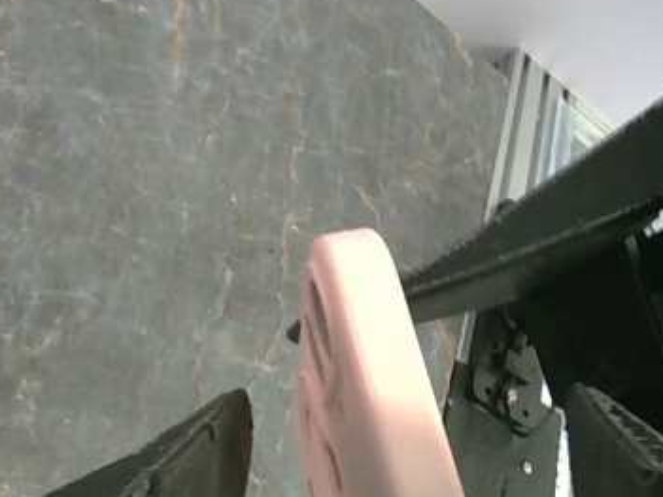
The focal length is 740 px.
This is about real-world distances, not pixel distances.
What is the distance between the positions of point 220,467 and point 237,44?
1.521 ft

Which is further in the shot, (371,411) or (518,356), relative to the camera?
(518,356)

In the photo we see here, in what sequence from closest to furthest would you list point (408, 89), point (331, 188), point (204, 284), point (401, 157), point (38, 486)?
point (38, 486) → point (204, 284) → point (331, 188) → point (401, 157) → point (408, 89)

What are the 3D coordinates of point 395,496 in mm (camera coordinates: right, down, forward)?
(10, 38, 111)

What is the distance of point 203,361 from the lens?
431 mm

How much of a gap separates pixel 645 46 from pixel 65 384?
62.8 cm

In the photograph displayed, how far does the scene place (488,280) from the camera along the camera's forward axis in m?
0.183

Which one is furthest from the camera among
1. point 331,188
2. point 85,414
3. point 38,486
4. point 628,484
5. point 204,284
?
point 331,188

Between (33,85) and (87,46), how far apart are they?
49 mm

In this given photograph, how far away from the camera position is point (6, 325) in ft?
1.252

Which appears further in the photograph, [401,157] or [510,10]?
[510,10]

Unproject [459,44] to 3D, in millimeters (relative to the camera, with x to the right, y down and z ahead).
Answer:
(124, -194, 713)

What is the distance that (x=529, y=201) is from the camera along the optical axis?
17.5 centimetres

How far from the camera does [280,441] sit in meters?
0.436

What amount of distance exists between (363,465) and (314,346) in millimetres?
33

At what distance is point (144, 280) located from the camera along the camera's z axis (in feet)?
1.417

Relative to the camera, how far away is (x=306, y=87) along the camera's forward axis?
57.0cm

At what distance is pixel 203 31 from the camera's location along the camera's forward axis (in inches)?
21.04

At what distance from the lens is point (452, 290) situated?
0.181m

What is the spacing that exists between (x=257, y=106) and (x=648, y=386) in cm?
40.0

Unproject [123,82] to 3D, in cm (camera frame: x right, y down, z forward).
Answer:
(-12.6, -10.1, 48.1)

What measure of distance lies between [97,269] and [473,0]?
48.1 centimetres

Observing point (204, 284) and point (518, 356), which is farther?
point (518, 356)
